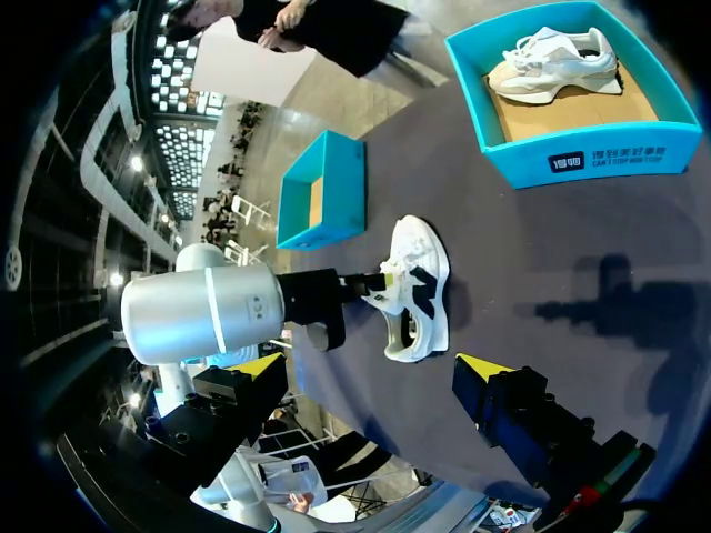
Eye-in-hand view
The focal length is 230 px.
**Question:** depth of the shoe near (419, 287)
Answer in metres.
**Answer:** 0.41 m

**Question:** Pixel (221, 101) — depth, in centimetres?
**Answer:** 436 cm

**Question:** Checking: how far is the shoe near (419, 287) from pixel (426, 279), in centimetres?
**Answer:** 2 cm

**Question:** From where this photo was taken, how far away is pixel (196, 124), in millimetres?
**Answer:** 4538 mm

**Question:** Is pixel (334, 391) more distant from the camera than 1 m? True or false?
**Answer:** False

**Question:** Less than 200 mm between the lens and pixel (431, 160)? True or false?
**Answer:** False

